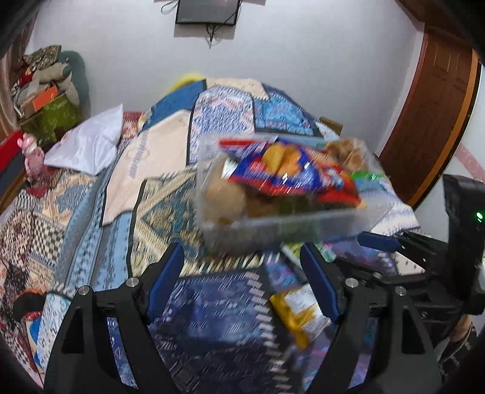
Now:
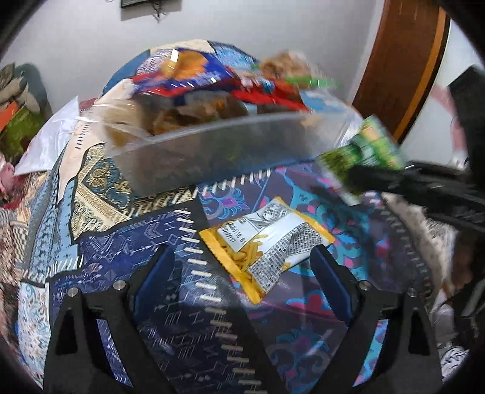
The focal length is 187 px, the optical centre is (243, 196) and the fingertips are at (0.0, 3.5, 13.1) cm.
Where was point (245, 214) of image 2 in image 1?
[303, 284]
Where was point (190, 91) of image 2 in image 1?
[288, 191]
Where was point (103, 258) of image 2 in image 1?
[172, 303]
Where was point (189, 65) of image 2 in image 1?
[287, 160]
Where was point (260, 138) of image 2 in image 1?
[321, 225]
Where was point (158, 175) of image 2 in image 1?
[235, 242]
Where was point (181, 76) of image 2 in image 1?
[281, 172]
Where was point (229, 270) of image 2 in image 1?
[287, 325]
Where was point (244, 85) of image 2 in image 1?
[324, 185]
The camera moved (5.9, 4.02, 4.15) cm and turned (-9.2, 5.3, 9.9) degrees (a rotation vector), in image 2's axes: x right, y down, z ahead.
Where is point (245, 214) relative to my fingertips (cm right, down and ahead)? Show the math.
Match in image 1: (303, 284)
Lens distortion: too large to triangulate
Depth ≈ 16.4 cm
Right of the camera = (x − centre x) × depth / focal length = (245 − 243) × 16.4 / 187 = 0.2 cm
Down from the camera = (y − centre y) × depth / focal length = (214 − 196) × 16.4 / 187 = 1.6 cm
From the fingertips = (right, down, depth) − fingertips = (0.2, 1.6, 16.4) − (0.0, 3.5, 13.1) = (0.2, -1.9, 3.3) cm
Between the fingers? no
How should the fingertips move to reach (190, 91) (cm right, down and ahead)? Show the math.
Match in image 1: (288, 191)
Lens distortion: too large to triangulate
Depth ≈ 11.4 cm
Right of the camera ≈ -3.7 cm
Down from the camera ≈ -7.4 cm
From the fingertips = (right, down, depth) − fingertips = (-3.7, -7.4, 11.4) − (0.0, 3.5, 13.1) = (-3.7, -10.9, -1.7) cm
Between the fingers? no
